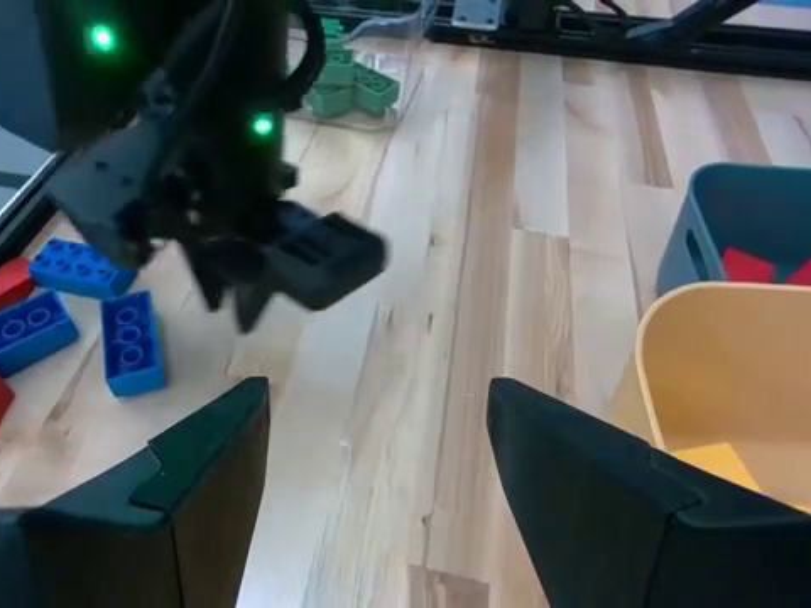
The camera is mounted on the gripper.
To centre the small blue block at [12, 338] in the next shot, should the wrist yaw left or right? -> left
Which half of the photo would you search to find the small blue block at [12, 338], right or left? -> left
